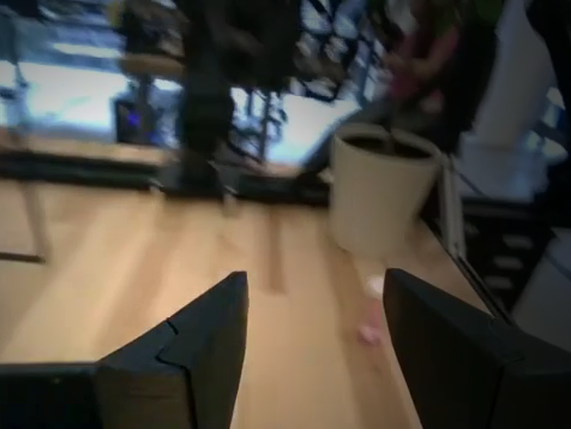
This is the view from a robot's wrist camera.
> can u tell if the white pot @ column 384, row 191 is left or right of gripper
right
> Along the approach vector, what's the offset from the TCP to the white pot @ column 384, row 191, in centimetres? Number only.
34.3
